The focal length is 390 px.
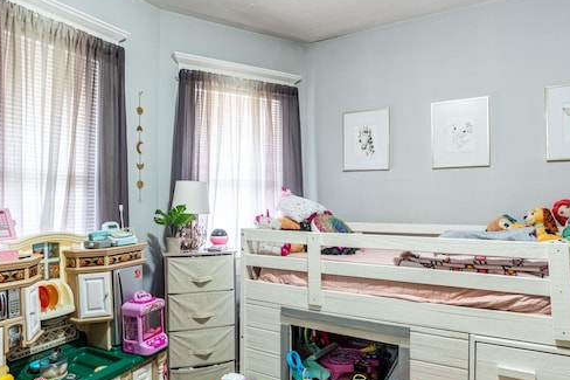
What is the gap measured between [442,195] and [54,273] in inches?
106

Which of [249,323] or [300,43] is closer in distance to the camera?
[249,323]

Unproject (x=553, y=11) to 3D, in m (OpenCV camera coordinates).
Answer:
(1.80, -1.20, 2.77)

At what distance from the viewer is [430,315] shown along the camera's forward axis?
6.02 feet

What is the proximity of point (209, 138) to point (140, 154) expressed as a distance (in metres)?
0.57

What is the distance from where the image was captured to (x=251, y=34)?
3383mm

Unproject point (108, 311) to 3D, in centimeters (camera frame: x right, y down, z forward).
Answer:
(-94, 64, 202)

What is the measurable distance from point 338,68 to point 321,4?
0.74 m

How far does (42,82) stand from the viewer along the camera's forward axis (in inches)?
81.1

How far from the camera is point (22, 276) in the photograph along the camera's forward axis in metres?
1.64

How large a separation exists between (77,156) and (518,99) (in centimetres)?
295

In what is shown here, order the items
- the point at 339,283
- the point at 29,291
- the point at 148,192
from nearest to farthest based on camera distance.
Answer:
the point at 29,291
the point at 339,283
the point at 148,192

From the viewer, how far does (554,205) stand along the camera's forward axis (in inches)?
105

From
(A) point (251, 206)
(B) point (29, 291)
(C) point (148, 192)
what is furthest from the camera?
(A) point (251, 206)

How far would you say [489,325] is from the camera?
1.72 metres

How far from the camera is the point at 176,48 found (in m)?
2.98

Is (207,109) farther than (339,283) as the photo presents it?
Yes

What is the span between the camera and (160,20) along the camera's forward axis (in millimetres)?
2908

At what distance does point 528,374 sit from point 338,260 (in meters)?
0.94

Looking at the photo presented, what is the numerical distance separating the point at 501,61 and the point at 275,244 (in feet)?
6.91

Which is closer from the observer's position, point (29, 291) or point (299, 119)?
point (29, 291)

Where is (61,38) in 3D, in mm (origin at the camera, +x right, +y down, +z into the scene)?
(-1256, -851, 2150)

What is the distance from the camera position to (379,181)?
3367 millimetres
